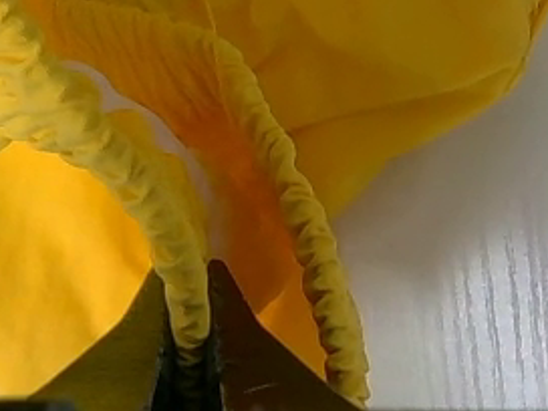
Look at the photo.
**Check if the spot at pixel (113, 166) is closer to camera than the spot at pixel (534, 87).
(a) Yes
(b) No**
(a)

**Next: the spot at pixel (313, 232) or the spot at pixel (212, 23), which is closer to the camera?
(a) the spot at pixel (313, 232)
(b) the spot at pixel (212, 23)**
(a)

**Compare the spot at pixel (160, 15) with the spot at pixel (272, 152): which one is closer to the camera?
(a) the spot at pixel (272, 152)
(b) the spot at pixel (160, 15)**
(a)

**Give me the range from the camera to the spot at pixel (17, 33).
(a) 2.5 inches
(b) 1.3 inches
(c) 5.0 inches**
(c)

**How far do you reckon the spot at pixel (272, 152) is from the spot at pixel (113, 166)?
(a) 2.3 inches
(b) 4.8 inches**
(a)

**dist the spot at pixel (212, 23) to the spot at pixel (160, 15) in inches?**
0.6 inches

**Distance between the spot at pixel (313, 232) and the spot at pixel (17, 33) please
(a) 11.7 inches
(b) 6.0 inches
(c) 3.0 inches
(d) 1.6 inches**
(c)

